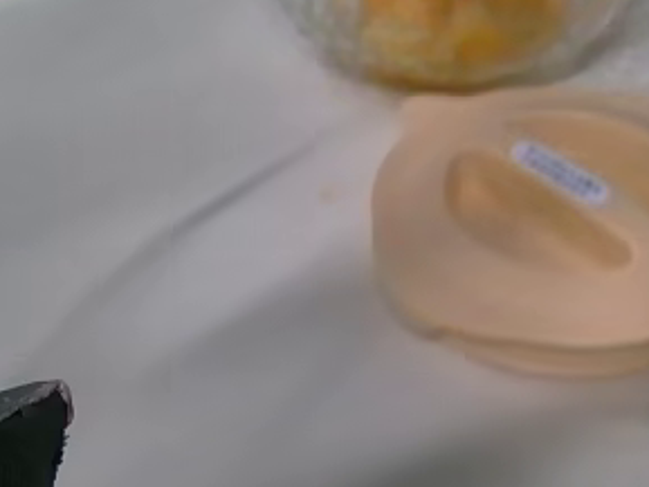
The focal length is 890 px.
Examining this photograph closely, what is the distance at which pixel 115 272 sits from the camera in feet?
1.041

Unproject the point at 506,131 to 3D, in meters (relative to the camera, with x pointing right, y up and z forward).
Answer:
(0.065, 0.039, 0.324)

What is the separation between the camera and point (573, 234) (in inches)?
11.49

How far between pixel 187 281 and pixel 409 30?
135 millimetres

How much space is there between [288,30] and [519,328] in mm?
215

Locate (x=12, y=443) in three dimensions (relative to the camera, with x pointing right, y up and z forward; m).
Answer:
(-0.029, -0.019, 0.080)

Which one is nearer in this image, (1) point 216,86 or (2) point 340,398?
(2) point 340,398

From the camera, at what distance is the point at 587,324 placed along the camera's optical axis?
269mm

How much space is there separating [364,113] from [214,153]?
6.6 centimetres

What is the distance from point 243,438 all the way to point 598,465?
0.105 m

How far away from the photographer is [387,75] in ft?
1.269

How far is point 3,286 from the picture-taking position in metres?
0.315

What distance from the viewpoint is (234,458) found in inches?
10.14

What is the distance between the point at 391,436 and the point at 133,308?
0.339ft

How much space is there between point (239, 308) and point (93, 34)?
19.6 cm

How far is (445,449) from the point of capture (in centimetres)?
25.6

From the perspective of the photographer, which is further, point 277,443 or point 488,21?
point 488,21

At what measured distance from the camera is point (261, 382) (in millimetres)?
278

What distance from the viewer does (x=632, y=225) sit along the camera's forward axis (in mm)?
290

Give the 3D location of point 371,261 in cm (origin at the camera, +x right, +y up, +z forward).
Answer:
(1.7, -0.7, 31.5)
